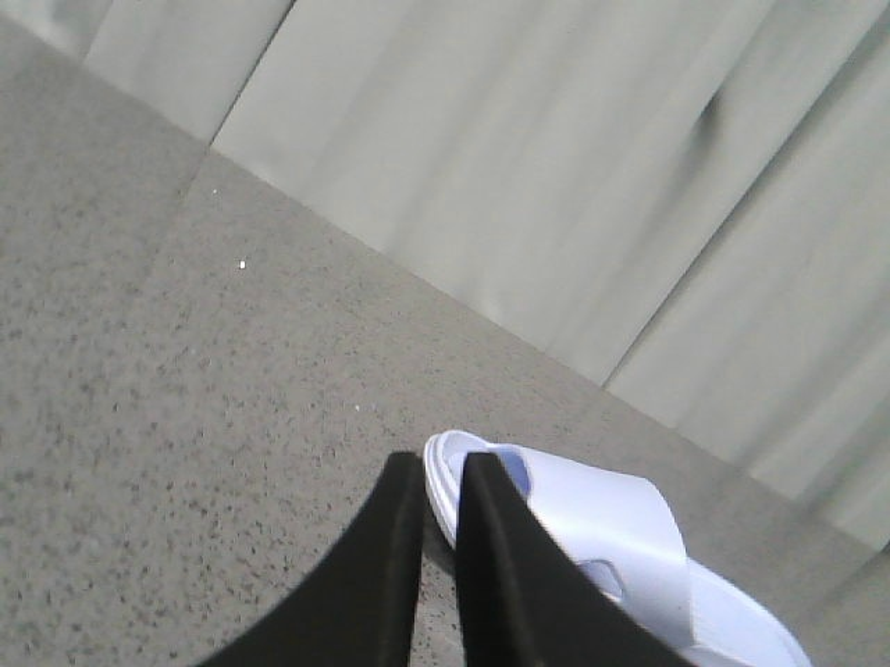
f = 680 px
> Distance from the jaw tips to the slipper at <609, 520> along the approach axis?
About 16.9 cm
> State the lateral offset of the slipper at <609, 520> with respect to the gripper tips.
Right 8.0 cm
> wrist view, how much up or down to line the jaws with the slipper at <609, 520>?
Down 13.6 cm
